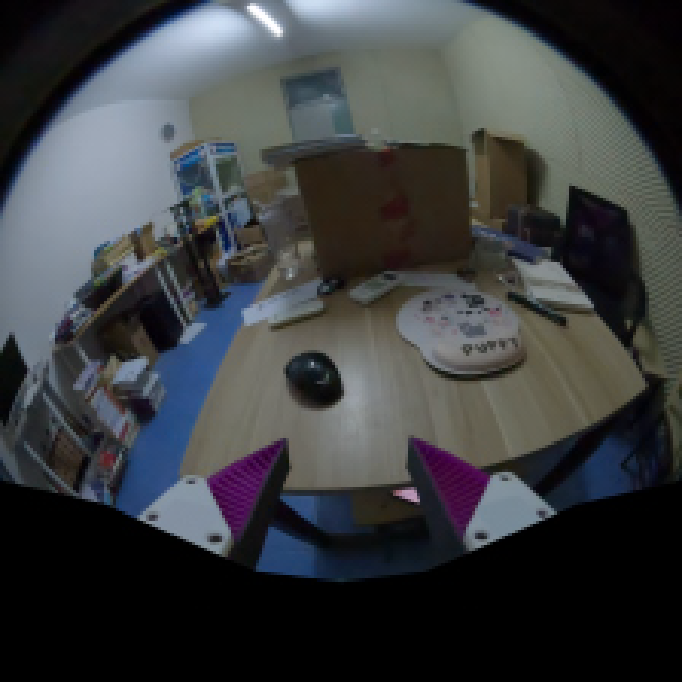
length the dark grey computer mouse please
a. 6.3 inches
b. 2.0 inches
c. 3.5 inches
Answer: c.
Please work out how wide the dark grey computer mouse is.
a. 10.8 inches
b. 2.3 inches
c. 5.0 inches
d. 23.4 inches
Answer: b.
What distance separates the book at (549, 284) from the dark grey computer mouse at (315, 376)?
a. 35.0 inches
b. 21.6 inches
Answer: b.
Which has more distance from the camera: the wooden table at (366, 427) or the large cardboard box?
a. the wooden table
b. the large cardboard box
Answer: b.
